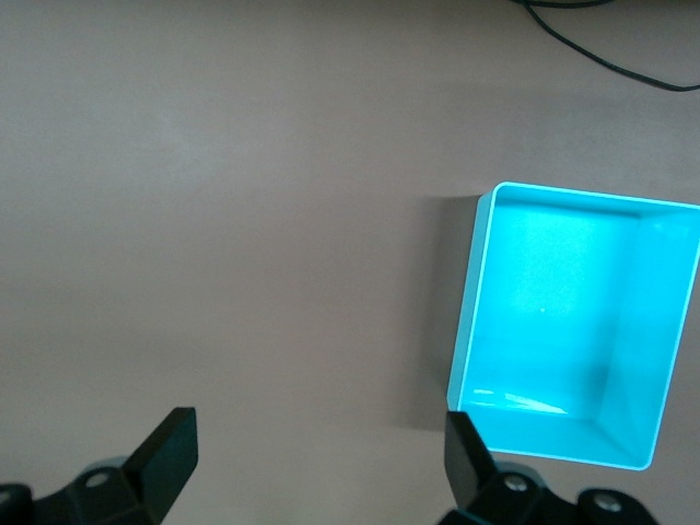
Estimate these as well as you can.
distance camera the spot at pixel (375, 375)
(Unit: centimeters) 61.4 cm.
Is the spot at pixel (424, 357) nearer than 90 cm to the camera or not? Yes.
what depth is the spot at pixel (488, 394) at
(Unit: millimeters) 612 mm.
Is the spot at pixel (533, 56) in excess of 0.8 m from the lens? No.
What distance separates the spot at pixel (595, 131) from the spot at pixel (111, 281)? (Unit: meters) 0.705 m.
